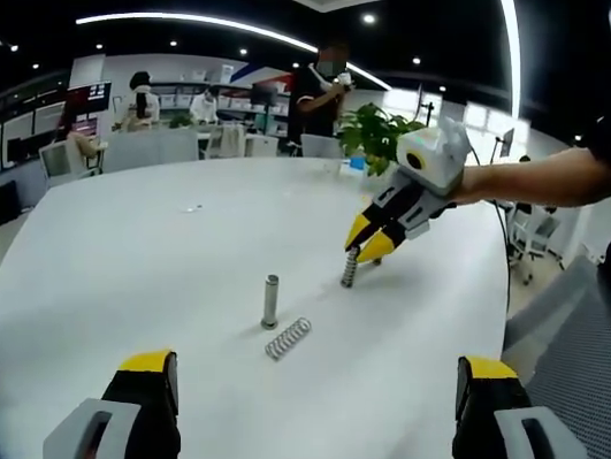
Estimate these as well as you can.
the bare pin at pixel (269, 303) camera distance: 21.4 centimeters
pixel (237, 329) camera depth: 21.7 centimeters
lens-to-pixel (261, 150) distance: 306.0 centimeters
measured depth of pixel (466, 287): 33.6 centimeters
